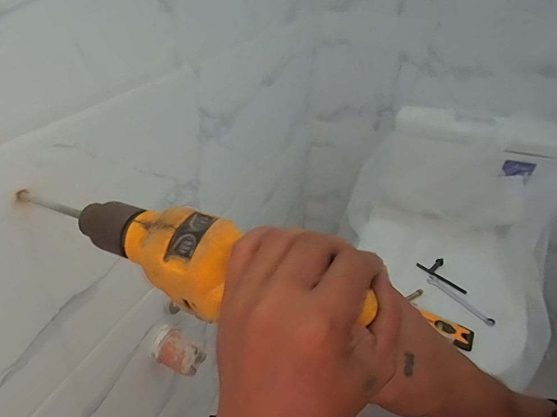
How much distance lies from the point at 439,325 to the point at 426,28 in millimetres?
667

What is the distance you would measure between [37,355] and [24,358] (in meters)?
0.015

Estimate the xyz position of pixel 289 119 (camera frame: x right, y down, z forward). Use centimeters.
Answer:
(3.4, -28.1, 112.6)

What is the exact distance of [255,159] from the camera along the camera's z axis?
1257mm

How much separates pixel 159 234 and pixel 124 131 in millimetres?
242

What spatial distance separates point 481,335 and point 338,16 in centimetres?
81.5

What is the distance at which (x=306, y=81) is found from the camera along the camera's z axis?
3.420ft

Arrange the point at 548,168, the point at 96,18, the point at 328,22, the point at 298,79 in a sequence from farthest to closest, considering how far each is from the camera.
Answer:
1. the point at 298,79
2. the point at 328,22
3. the point at 548,168
4. the point at 96,18

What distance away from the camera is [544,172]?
83.3 centimetres

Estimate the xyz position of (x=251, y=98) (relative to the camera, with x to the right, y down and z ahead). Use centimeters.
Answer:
(-8.7, -34.9, 111.9)

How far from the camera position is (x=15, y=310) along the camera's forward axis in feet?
1.124

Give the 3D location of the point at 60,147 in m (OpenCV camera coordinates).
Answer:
(-0.220, -0.062, 0.344)

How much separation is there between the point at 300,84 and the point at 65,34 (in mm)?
802

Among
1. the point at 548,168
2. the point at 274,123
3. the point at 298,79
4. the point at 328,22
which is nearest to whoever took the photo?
the point at 548,168

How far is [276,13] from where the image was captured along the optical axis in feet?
3.196

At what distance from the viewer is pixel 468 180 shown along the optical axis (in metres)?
0.913

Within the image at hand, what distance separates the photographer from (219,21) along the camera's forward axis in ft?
3.425

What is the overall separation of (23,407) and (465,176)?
3.156 ft

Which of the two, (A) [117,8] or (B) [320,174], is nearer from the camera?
(A) [117,8]

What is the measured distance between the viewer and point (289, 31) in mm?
987

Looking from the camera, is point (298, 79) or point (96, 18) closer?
point (96, 18)

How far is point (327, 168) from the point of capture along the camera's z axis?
3.827ft

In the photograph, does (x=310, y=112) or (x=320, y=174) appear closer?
(x=310, y=112)
